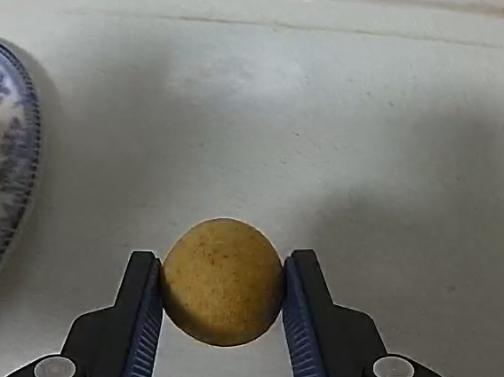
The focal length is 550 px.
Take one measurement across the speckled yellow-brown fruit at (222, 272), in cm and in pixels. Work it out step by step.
Physical span: about 2.8 cm
Edge pixels: (218, 346), (225, 218)
Span in pixels = sqrt((225 - 218)^2 + (346 - 218)^2) = 128 px
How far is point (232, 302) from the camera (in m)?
0.106
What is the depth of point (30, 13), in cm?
33.9
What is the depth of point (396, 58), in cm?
28.5
